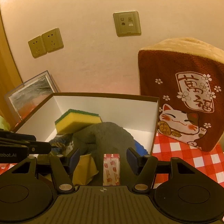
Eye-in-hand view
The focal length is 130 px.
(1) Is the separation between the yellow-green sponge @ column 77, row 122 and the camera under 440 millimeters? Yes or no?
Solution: yes
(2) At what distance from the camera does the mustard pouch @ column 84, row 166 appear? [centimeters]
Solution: 24 centimeters
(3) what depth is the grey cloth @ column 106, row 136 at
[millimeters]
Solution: 280 millimeters
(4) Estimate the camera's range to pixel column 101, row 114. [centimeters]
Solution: 38 centimeters
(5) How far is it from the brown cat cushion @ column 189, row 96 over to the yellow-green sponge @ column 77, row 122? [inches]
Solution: 10 inches
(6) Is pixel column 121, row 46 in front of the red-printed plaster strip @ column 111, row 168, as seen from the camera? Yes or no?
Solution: no
